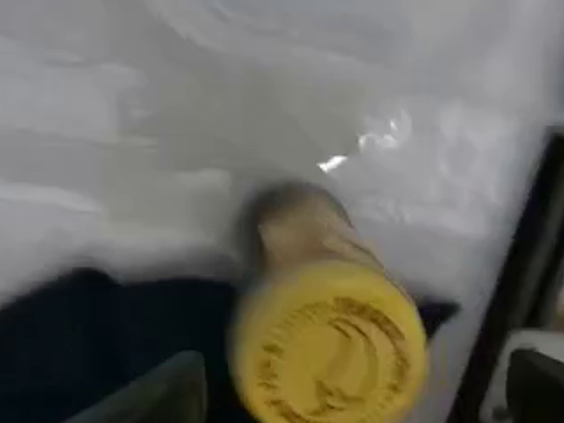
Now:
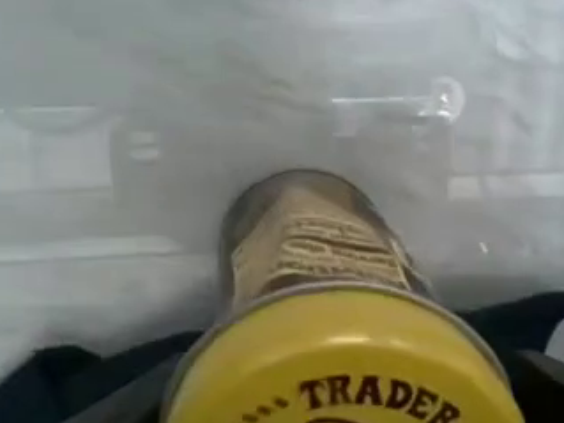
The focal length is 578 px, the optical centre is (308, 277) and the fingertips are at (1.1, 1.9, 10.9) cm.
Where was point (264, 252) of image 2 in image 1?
[301, 236]
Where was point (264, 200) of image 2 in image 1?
[290, 205]
